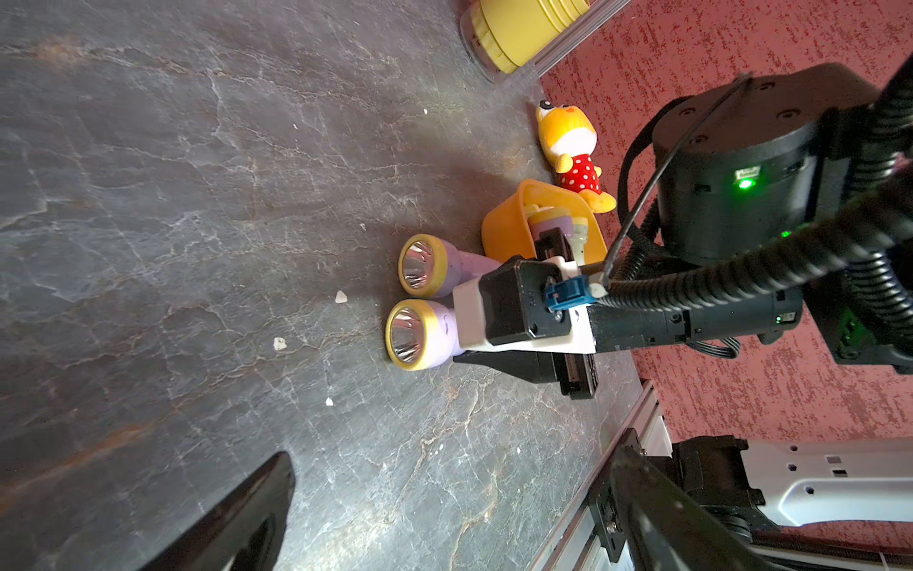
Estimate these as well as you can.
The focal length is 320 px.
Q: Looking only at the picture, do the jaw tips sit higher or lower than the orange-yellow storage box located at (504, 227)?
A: The jaw tips are lower in the picture.
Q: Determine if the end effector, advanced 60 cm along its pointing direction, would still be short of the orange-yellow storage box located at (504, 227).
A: No.
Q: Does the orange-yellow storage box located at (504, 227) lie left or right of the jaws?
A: Relative to my fingers, the orange-yellow storage box located at (504, 227) is on my right.
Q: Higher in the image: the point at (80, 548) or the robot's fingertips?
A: The robot's fingertips are higher in the image.
